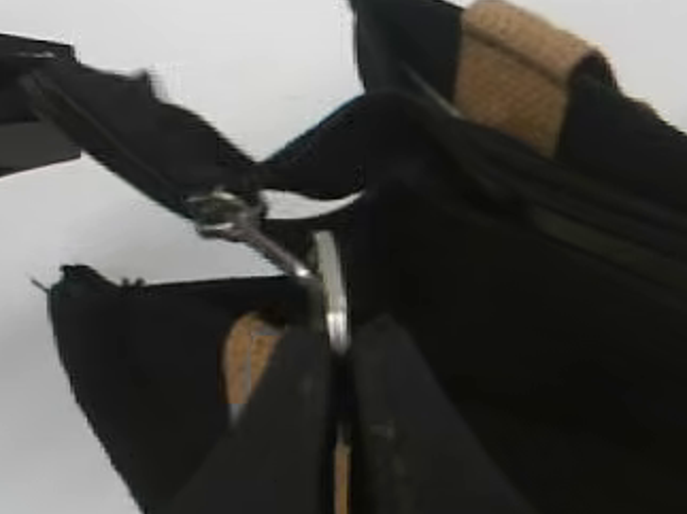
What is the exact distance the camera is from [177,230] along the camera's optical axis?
400mm

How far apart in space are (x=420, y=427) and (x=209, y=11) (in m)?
0.40

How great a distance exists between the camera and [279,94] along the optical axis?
436 millimetres

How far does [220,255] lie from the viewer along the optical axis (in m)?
0.39

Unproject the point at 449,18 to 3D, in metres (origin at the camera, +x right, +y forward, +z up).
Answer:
(0.022, 0.210, 0.049)

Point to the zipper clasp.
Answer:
(243, 224)

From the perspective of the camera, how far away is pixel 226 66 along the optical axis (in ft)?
1.48

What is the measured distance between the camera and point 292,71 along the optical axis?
0.44 m

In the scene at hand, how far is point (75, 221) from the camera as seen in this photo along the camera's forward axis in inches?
16.03

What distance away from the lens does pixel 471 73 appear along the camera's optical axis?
212 mm

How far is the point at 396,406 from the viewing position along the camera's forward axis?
3.85 inches

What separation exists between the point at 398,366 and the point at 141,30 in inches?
15.59

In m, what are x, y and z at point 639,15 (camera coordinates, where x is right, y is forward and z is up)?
(0.126, 0.440, 0.103)
